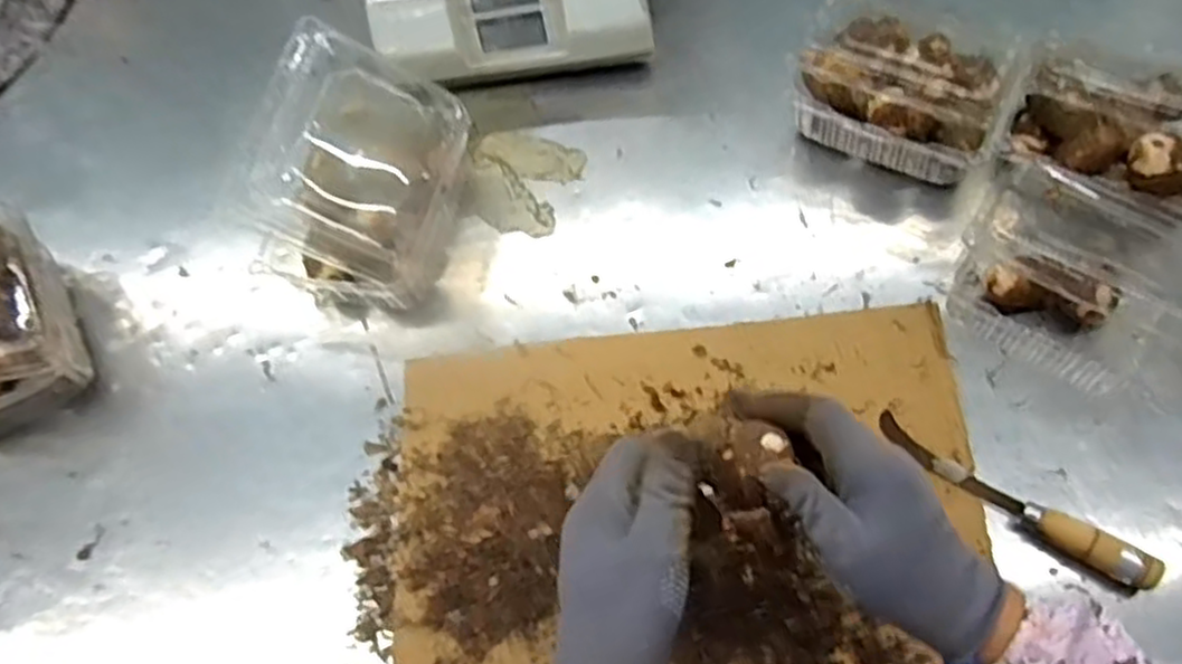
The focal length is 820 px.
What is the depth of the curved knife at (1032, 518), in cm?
56.2
